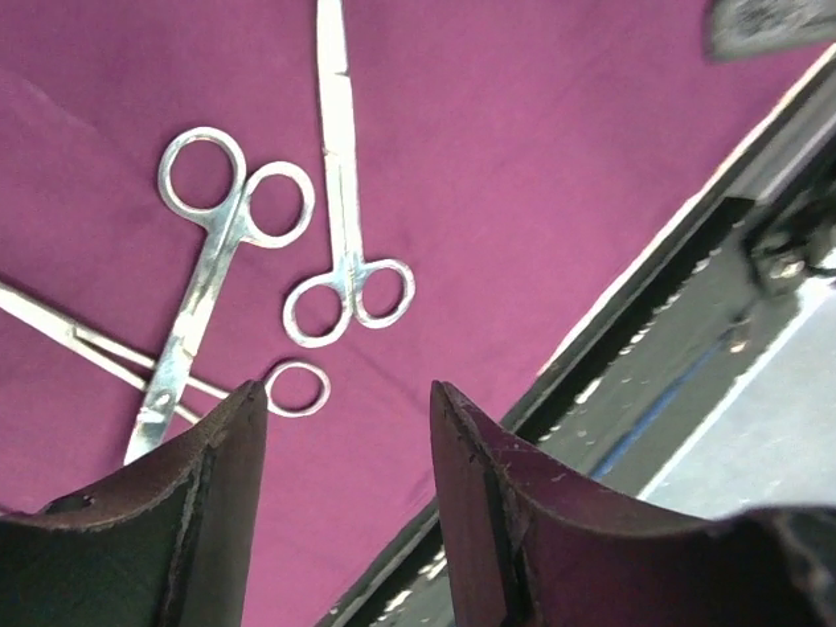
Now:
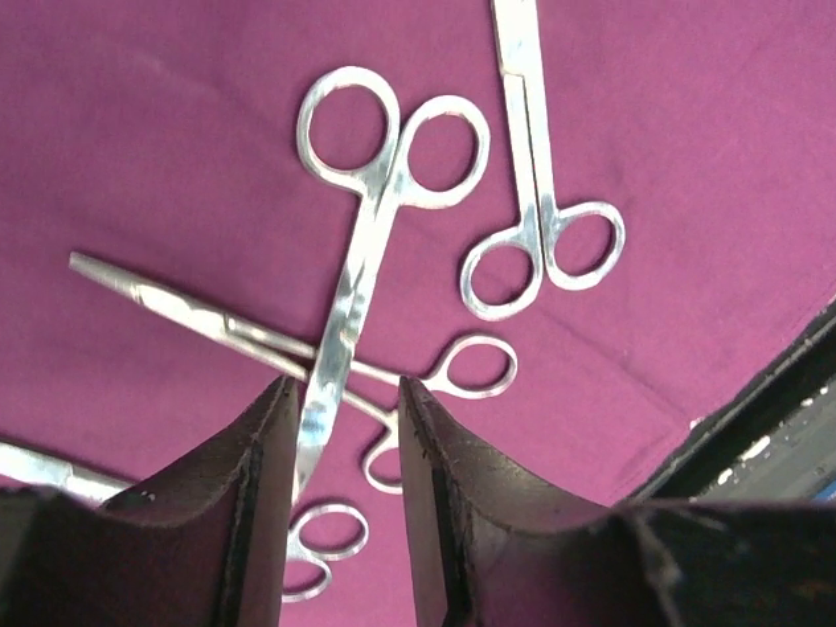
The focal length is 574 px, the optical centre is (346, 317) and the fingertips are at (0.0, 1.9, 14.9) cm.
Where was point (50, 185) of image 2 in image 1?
out of view
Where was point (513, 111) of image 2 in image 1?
[331, 181]
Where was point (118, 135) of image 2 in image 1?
out of view
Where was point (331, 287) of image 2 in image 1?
[173, 307]
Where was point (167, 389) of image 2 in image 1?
[2, 391]
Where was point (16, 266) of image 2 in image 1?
out of view
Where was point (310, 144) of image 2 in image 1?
[169, 183]
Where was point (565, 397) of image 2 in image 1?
[366, 423]
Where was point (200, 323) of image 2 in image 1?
[48, 328]
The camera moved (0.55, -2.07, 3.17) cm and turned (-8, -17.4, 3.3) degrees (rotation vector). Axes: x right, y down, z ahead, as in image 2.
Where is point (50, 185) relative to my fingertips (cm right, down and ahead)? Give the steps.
In image 1: out of view, so can't triangulate
Depth by eye ≈ 13.7 cm
Right of the camera = (x - centre x) · depth / focal length = (50 - 346) · 13.7 / 574 = -7.1 cm
Down from the camera = (y - centre y) · depth / focal length = (185 - 317) · 13.7 / 574 = -3.2 cm
Offset = (right, down, depth) - fingertips = (-7.1, -3.2, 13.7) - (0.0, 1.9, 14.9) = (-7.1, -5.1, -1.2) cm
If I closed now, would that point be between the fingertips? no
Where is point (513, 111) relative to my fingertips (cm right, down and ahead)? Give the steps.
In image 1: (331, 181)
Lens distortion: small
With the camera's turn undone = (331, 181) rotated by (8, 17.4, -3.3) degrees = (502, 81)
Shift in y = 81 - 111 = -30 px
Pixels from centre = 81 - 317 = -236 px
Depth = (focal length · move down - pixels from centre · move ahead) / shift = (574 · (-2.07) - (-236) · 3.17) / (-30) = (-1188.18 - (-748.12)) / (-30) = -440.06 / (-30) = 14.7 cm
Right of the camera = (x - centre x) · depth / focal length = (513 - 346) · 14.7 / 574 = 4.3 cm
Down from the camera = (y - centre y) · depth / focal length = (111 - 317) · 14.7 / 574 = -5.3 cm
Offset = (right, down, depth) - fingertips = (4.3, -5.3, 14.7) - (0.0, 1.9, 14.9) = (4.3, -7.2, -0.2) cm
If I closed now, would that point be between the fingertips? no
